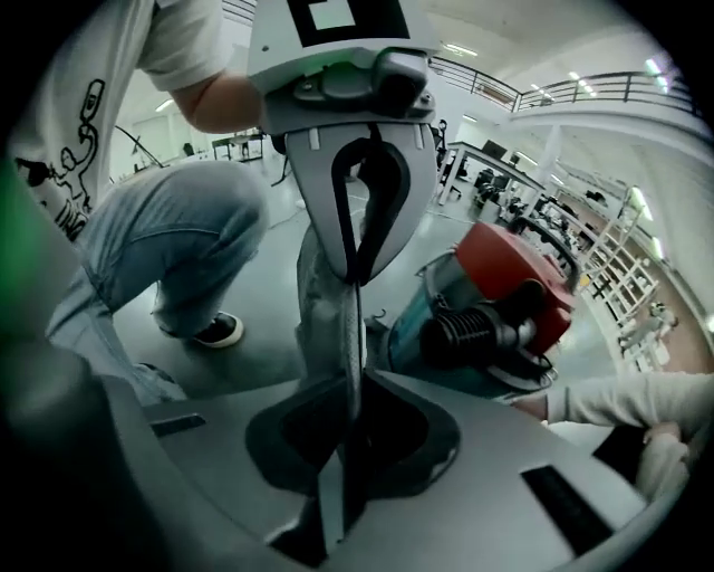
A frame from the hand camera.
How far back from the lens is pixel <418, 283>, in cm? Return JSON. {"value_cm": 71.8}
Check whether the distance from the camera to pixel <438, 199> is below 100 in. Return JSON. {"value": true}
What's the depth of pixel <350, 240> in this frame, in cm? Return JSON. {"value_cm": 10.9}
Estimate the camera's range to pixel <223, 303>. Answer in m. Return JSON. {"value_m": 0.523}
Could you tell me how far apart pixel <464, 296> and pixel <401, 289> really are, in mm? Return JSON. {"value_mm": 454}
